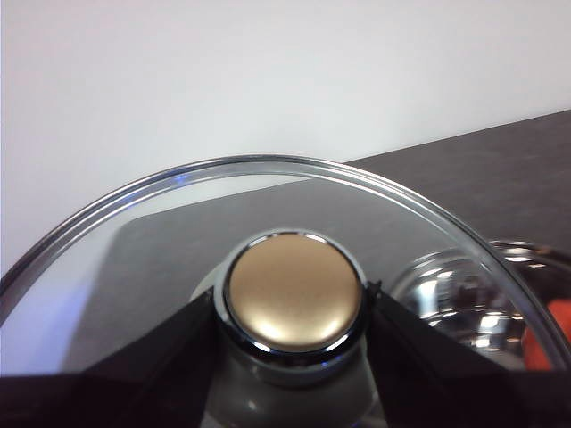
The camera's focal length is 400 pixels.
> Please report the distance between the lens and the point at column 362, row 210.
About 75.6 cm.
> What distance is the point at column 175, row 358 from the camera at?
About 8.8 cm.
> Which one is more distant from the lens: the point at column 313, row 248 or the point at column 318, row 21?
The point at column 318, row 21.
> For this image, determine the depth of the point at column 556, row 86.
About 82.0 cm.
